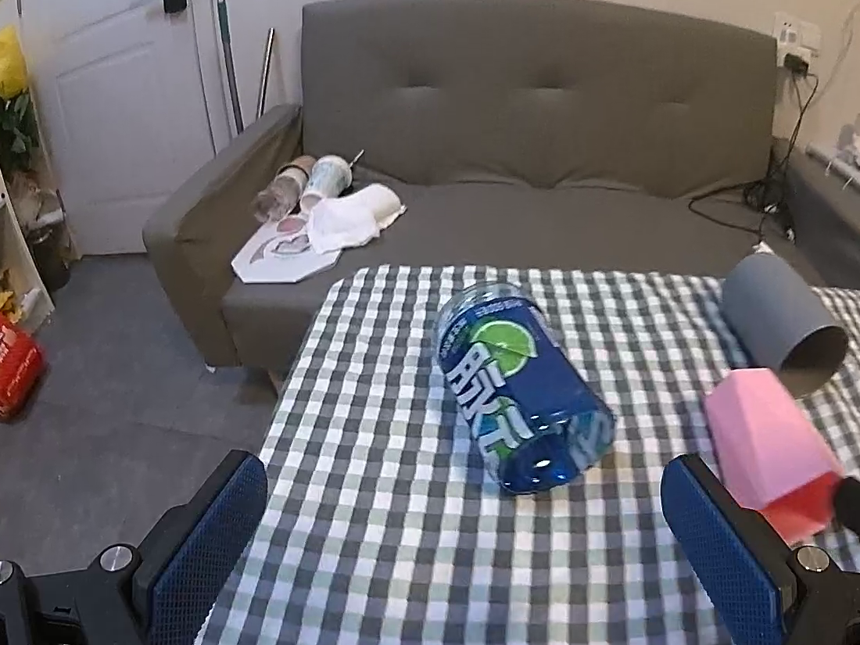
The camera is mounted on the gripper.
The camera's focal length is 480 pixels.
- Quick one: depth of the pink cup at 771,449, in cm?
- Roughly 20.0 centimetres.
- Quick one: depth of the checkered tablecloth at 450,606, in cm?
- Roughly 19.6 centimetres.
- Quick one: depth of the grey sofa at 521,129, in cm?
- Roughly 103.1 centimetres.
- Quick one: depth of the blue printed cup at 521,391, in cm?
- Roughly 22.3 centimetres.
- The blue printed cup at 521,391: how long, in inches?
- Roughly 4.8 inches.
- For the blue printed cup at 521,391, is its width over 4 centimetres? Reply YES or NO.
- YES.
